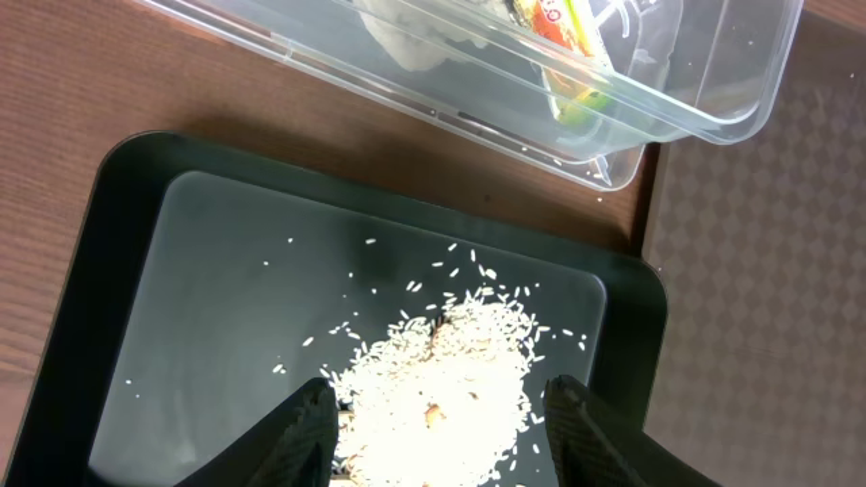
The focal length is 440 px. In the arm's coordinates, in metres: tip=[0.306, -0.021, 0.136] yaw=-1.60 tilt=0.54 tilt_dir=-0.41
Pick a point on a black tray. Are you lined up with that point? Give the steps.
Black tray: at (184, 317)
Where the gripper would land: (375, 318)
Gap right in the picture: about -0.094 m
Gap up in the picture: about 0.002 m
Picture right, in the arm's axes = (cos(yaw), sin(yaw)) = (cos(-1.60), sin(-1.60)) = (-0.029, -1.000)
Picture up, in the arm's axes = (-sin(yaw), cos(yaw)) = (1.000, -0.029)
Move = gap right * picture right + gap up * picture up = -0.094 * (-0.029, -1.000) + 0.002 * (1.000, -0.029) = (0.005, 0.094) m
Target = tip + move = (0.306, -0.021) + (0.005, 0.094) = (0.311, 0.073) m
Distance to move = sqrt(0.005^2 + 0.094^2) = 0.094 m
Lined up (within 0.02 m)? 0.094 >= 0.02, so no
